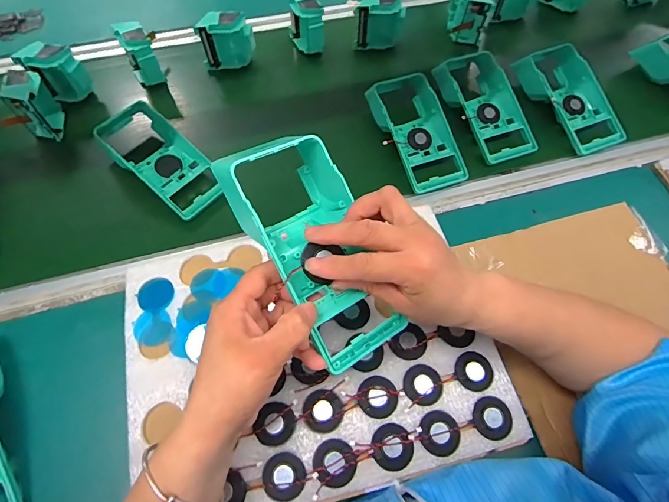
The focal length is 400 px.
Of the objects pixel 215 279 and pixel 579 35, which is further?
pixel 579 35

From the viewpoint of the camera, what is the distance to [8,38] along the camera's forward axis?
0.726 meters

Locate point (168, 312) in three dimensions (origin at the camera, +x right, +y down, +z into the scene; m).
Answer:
(-0.159, 0.059, 0.379)

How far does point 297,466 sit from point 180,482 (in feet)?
0.345

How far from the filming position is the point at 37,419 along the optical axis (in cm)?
40.5

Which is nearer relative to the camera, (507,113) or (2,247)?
(2,247)

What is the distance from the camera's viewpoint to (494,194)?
540mm

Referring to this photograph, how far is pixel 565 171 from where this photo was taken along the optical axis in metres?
0.566

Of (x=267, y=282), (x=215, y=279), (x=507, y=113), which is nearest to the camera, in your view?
(x=267, y=282)

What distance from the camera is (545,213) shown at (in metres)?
0.525

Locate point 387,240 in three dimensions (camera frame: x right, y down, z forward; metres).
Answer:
(0.037, -0.008, 0.278)

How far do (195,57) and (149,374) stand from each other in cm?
59.4

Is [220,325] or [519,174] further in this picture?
[519,174]

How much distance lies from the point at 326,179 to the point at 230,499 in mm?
264

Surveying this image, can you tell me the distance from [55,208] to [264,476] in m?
0.459

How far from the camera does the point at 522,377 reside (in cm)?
41.5

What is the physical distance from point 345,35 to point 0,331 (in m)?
0.649

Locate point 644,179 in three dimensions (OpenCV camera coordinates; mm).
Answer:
(431, -100, 552)

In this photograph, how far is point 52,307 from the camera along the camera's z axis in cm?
46.0

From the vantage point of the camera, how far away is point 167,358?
0.363 metres

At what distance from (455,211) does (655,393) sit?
28.8 centimetres

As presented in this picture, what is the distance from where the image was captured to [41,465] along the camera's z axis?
38.7 centimetres

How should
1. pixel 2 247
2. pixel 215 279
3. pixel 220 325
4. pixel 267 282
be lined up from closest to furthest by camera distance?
pixel 220 325, pixel 267 282, pixel 215 279, pixel 2 247
